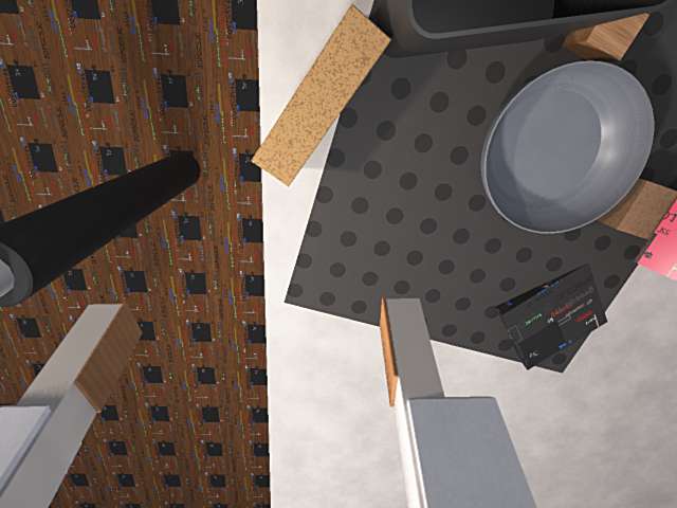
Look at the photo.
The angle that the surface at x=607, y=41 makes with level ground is 0 deg.
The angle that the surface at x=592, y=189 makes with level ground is 52 deg.
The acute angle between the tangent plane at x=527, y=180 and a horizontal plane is 0 deg.
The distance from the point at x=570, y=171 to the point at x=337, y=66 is 290 mm.
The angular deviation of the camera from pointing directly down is 24 deg.
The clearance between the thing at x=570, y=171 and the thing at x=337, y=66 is 126 mm.
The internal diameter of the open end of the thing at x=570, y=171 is 160 mm.
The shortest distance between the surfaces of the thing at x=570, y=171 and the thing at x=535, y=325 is 93 mm.
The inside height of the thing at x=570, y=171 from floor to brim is 40 mm.
